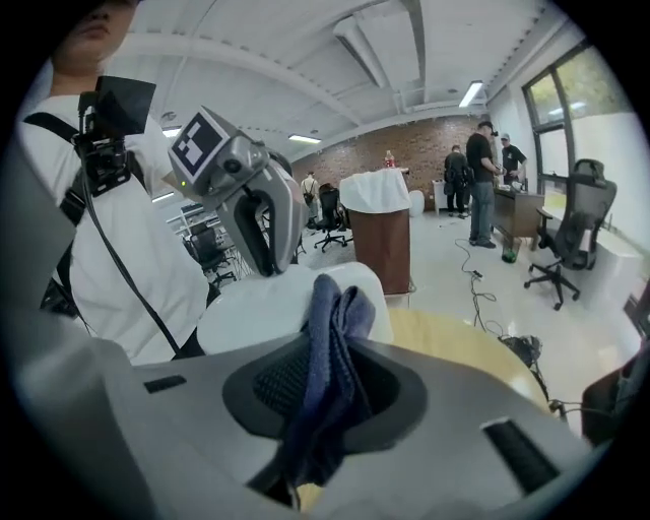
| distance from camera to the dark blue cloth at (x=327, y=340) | 3 in |
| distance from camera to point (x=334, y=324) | 4 in |
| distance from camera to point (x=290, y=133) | 132 in |
